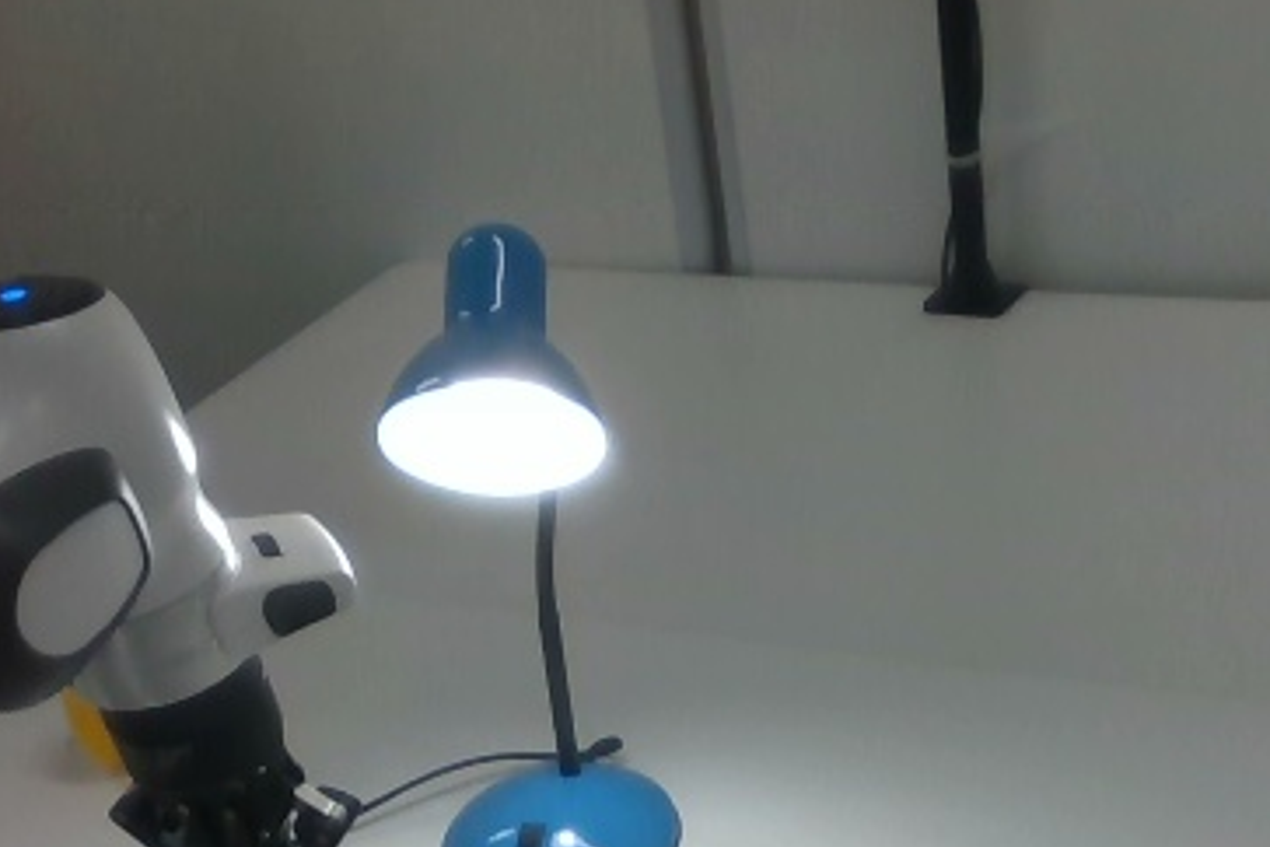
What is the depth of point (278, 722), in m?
0.975
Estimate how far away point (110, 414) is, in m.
0.838
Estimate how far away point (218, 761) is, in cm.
94.7
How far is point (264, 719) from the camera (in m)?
0.961
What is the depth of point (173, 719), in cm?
92.8
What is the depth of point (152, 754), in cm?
94.1
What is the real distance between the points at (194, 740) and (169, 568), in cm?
8.8
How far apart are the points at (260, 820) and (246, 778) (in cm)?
2.6
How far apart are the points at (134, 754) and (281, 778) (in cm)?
6.9
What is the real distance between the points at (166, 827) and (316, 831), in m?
0.094
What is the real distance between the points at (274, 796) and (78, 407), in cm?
22.0
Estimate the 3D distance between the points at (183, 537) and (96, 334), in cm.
9.7
